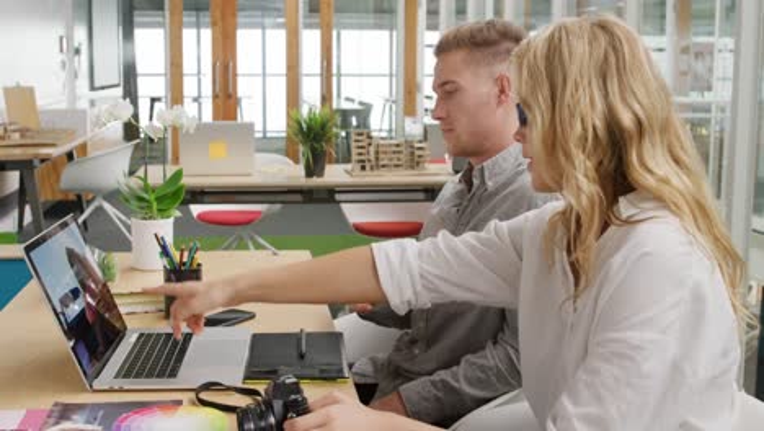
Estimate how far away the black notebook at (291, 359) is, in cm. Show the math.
Edges: (247, 355), (344, 355)
Actual size across the view ~ 18.9 cm
Size in pixels = 344 - 247 = 97 px
Focal length ~ 990 px
Depth = focal length * actual size / size in pixels = 990 * 18.9 / 97 = 192.9 cm
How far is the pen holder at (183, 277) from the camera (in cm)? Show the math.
Edges: (167, 267), (167, 318)
Actual size across the view ~ 11.9 cm
Size in pixels = 318 - 267 = 51 px
Depth = focal length * actual size / size in pixels = 990 * 11.9 / 51 = 231.0 cm
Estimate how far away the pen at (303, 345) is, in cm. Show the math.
Edges: (303, 328), (302, 359)
Actual size across the view ~ 6.2 cm
Size in pixels = sqrt((303 - 302)**2 + (359 - 328)**2) = 31 px
Depth = focal length * actual size / size in pixels = 990 * 6.2 / 31 = 198.0 cm
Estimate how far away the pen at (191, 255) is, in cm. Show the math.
Edges: (194, 241), (189, 268)
Actual size across the view ~ 6.6 cm
Size in pixels = sqrt((194 - 189)**2 + (268 - 241)**2) = 27 px
Depth = focal length * actual size / size in pixels = 990 * 6.6 / 27 = 242.0 cm
